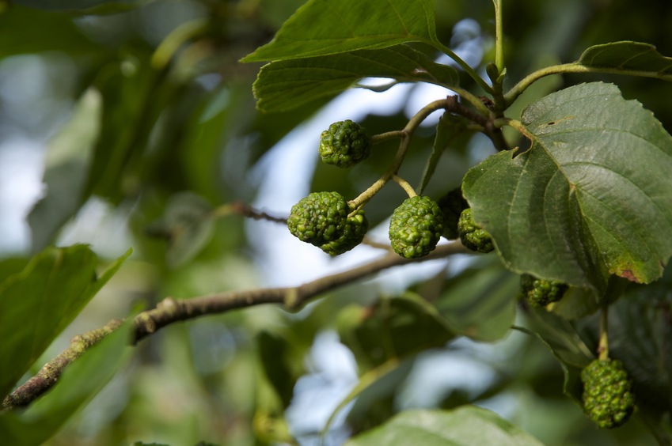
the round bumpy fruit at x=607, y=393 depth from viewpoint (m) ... 0.273
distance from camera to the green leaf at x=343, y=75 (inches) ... 10.7
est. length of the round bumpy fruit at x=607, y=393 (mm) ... 18
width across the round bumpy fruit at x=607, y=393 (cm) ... 1.2
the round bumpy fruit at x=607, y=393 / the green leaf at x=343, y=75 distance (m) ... 0.109
